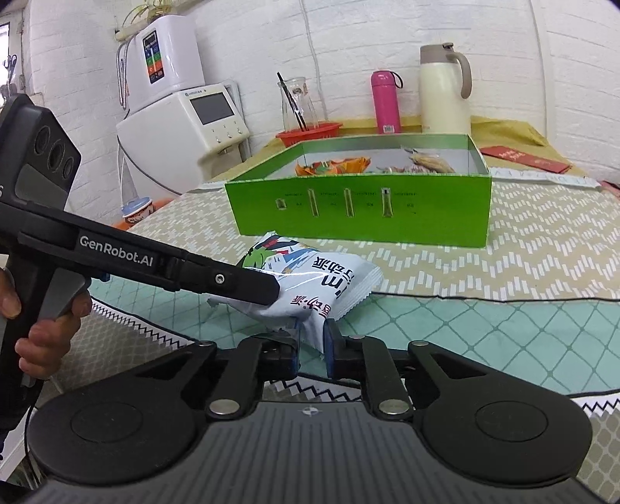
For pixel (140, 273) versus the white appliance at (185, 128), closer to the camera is pixel (140, 273).
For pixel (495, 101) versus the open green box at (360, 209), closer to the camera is the open green box at (360, 209).
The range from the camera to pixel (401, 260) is 244 millimeters.
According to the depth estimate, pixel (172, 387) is 59 millimeters from the camera.
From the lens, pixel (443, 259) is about 233 millimeters away.
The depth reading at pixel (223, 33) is 756 millimeters.
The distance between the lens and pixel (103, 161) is 886 millimeters.
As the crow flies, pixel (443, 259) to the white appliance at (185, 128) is 792 millimeters.
